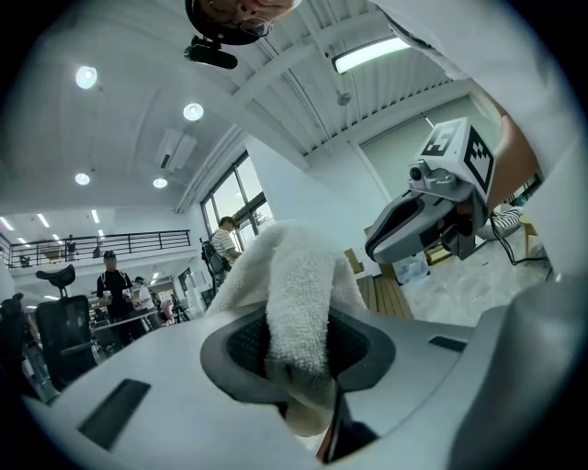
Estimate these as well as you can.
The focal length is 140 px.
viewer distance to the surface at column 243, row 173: 4.44 metres
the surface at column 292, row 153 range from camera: 2.38 metres
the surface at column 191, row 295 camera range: 5.68 metres
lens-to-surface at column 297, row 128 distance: 2.11 metres
